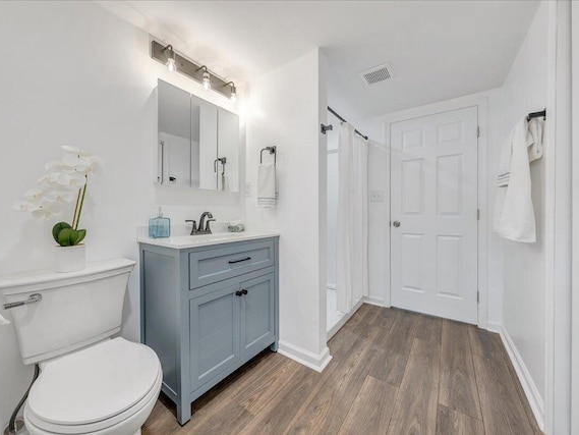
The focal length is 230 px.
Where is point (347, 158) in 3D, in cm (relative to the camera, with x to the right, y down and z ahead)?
(55, -56, 218)

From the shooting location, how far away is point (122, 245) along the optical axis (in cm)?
138

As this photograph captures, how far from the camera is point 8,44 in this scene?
1062 mm

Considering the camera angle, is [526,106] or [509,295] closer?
[526,106]

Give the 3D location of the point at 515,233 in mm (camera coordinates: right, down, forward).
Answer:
(1222, 87, 1215)

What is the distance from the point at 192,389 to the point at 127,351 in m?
0.41

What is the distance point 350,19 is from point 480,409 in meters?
2.28

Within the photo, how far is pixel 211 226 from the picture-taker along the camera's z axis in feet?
6.04

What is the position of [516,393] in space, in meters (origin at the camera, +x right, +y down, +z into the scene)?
(1.32, 1.02, 1.30)

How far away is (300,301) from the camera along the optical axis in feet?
5.51

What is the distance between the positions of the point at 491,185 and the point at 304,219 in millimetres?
1753

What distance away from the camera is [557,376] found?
3.31 ft

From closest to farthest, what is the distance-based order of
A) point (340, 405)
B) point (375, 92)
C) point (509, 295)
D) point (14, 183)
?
point (14, 183) < point (340, 405) < point (509, 295) < point (375, 92)

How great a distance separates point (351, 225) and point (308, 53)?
1440 millimetres

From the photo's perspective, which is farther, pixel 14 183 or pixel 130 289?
pixel 130 289

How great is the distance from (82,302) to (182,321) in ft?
1.43

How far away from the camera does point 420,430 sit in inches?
43.7

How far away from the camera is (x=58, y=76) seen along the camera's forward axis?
1188mm

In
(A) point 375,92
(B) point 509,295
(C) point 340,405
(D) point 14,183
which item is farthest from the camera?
(A) point 375,92

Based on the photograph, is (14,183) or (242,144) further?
(242,144)

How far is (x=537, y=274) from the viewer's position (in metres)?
1.21

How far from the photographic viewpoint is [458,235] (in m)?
2.18

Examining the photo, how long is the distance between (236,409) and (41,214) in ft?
4.33
